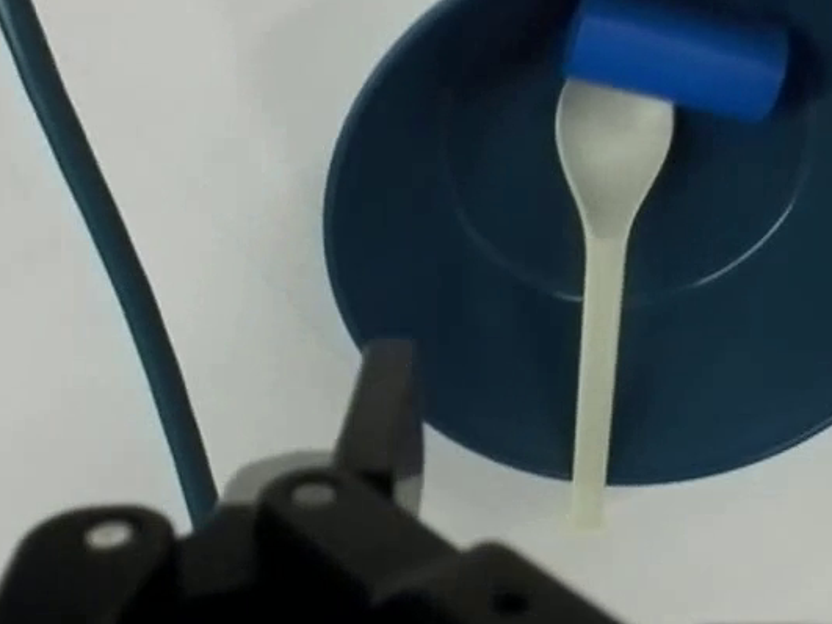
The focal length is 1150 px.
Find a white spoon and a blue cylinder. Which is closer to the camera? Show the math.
White spoon: at (604, 289), depth ≈ 36.7 cm
Blue cylinder: at (677, 55), depth ≈ 31.9 cm
Comparison: 31.9 < 36.7
Answer: blue cylinder
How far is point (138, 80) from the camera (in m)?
0.354
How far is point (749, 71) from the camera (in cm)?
32.1
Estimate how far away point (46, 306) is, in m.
0.400
